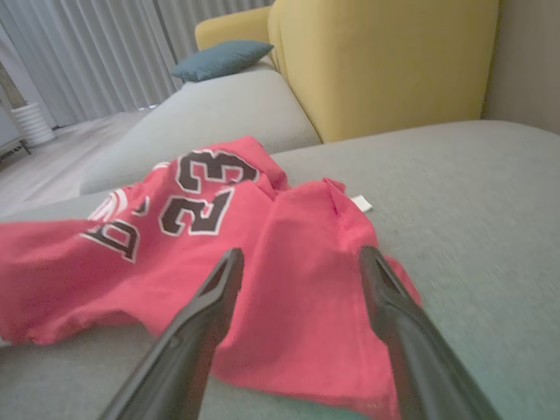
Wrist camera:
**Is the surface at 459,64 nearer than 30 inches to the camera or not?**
Yes

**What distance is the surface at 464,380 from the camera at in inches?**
2.2 inches

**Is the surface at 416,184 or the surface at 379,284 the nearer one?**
The surface at 379,284

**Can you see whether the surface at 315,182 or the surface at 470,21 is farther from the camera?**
The surface at 470,21

